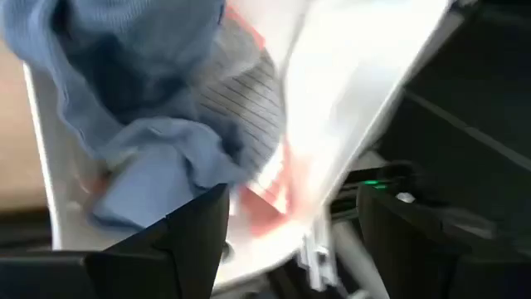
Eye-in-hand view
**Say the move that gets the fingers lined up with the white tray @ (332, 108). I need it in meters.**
0.025 m to the right and 0.028 m up

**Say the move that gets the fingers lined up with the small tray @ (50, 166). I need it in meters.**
0.101 m to the left and 0.011 m up

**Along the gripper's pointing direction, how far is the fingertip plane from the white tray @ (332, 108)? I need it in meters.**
0.047 m

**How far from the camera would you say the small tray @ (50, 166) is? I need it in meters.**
0.112 m

